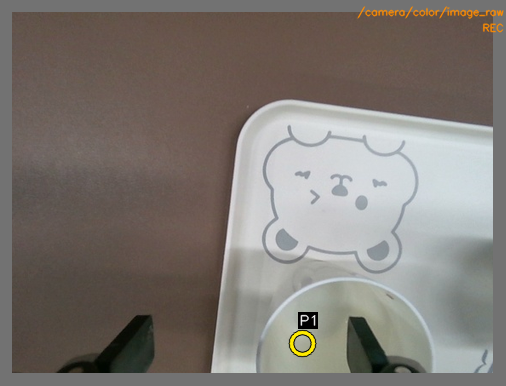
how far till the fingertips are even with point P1 1.8 inches
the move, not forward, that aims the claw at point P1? right by 1.2 inches and down by 1.1 inches
